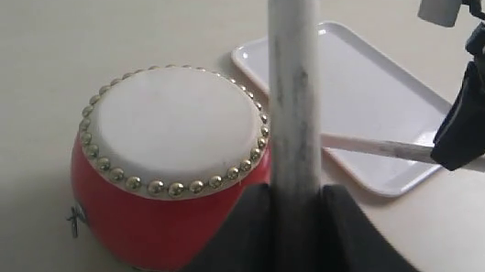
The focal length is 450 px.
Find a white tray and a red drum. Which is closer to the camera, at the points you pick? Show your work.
White tray: at (371, 100), depth ≈ 53.2 cm
Red drum: at (170, 146), depth ≈ 28.1 cm
Depths: 28.1 < 53.2
Closer: red drum
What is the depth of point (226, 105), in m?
0.320
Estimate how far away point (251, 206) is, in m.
0.101
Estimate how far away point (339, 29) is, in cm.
63.6
